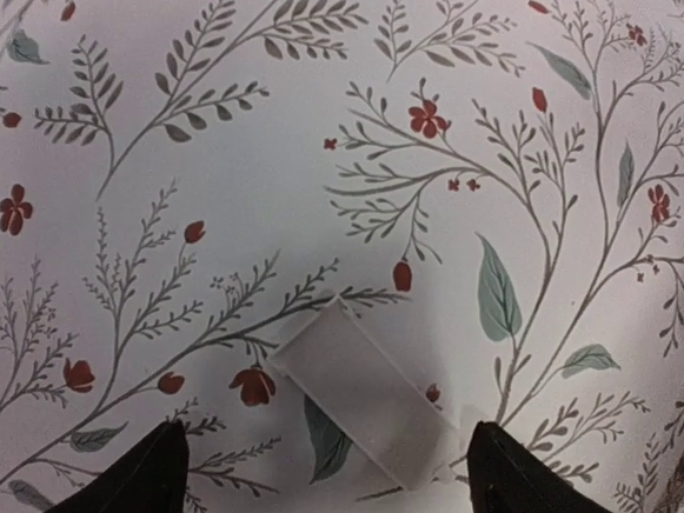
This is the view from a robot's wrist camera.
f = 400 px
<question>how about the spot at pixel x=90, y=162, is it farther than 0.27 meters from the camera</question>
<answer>No</answer>
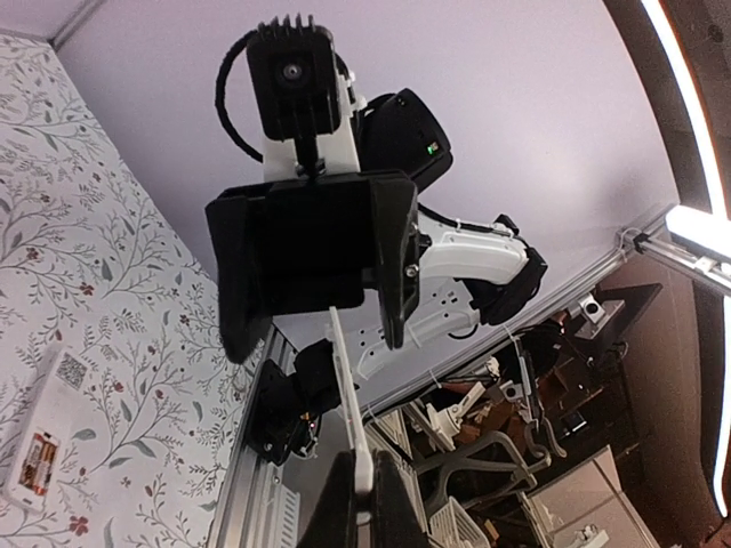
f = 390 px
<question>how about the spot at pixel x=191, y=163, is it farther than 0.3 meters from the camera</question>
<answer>Yes</answer>
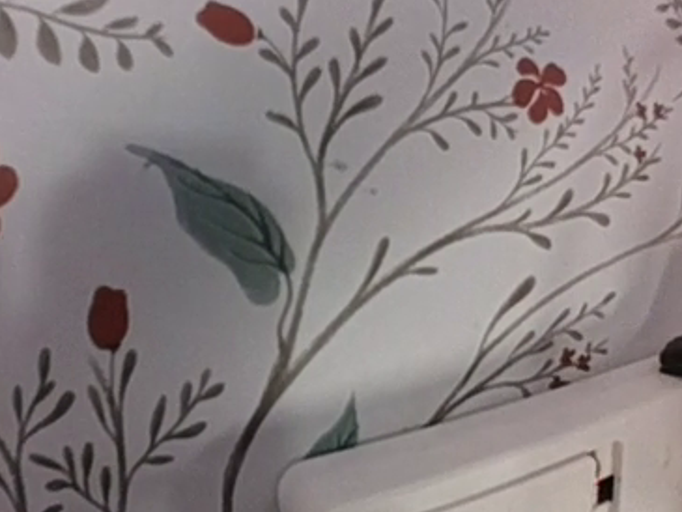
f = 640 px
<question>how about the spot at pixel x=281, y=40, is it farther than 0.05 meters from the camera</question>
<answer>Yes</answer>
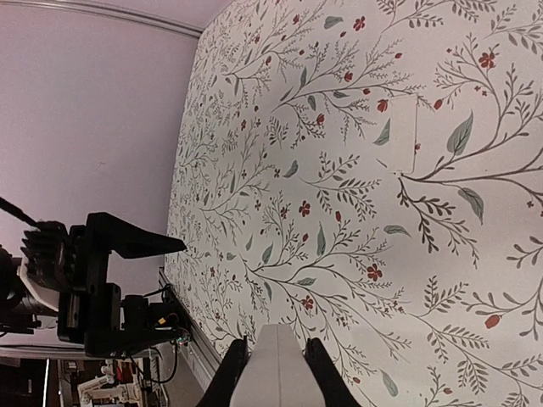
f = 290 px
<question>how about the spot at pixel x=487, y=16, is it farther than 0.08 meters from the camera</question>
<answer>Yes</answer>
